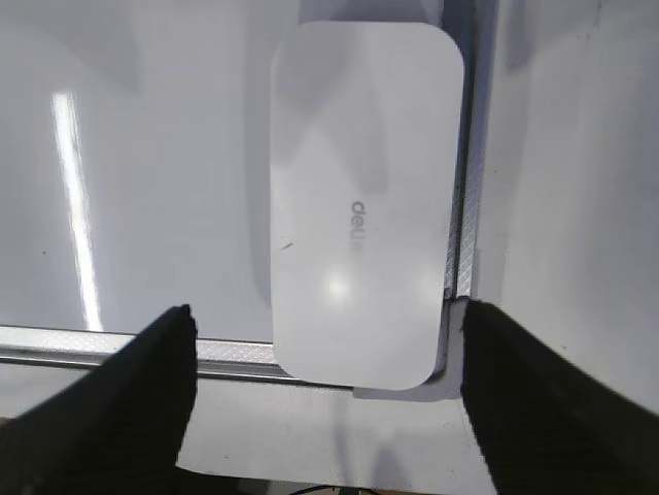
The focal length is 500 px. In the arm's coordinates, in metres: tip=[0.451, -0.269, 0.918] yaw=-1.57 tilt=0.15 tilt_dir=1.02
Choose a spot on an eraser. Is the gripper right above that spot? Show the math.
Eraser: pixel (363, 201)
Spot straight below the gripper: (344, 245)
Gap right in the image ≈ 0.006 m
Gap up in the image ≈ 0.016 m
Image right, in the arm's axes = (cos(yaw), sin(yaw)) = (cos(-1.57), sin(-1.57)) = (0.001, -1.000)
Image up, in the arm's axes = (-sin(yaw), cos(yaw)) = (1.000, 0.001)
Move = gap right × image right + gap up × image up = 0.006 × (0.001, -1.000) + 0.016 × (1.000, 0.001) = (0.016, -0.006) m
Target = tip + move = (0.451, -0.269) + (0.016, -0.006) = (0.467, -0.275) m
Distance to move = √(0.016² + (-0.006)²) = 0.017 m
Lined up (within 0.02 m)? 0.017 < 0.02, so yes
